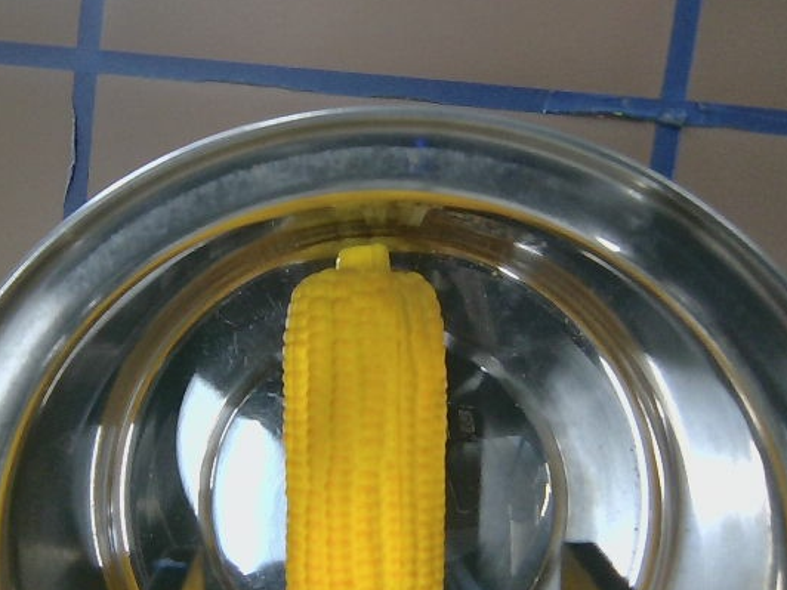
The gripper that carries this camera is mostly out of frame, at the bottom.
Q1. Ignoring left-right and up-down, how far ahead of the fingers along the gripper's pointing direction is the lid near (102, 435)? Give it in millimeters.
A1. approx. 61 mm

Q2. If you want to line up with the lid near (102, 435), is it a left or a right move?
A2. left

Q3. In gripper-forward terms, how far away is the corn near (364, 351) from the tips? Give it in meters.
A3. approx. 0.039 m

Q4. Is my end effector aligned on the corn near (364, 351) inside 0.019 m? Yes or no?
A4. no

